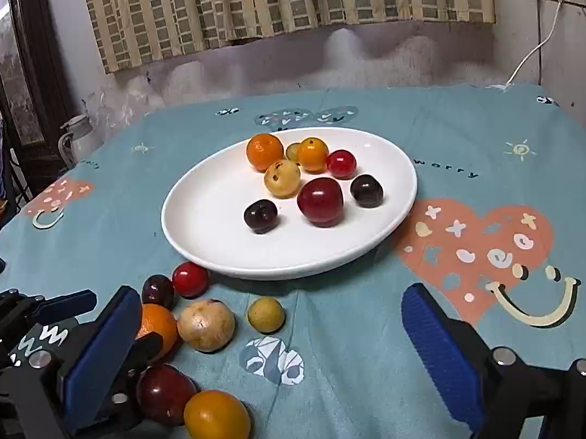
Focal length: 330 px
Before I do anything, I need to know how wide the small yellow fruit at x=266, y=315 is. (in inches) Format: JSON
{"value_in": 1.0}
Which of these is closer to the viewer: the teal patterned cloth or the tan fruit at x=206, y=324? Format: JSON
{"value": "tan fruit"}
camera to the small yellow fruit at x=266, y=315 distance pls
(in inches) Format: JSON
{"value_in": 8.5}
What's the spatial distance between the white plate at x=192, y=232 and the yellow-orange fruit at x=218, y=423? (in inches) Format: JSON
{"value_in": 8.1}
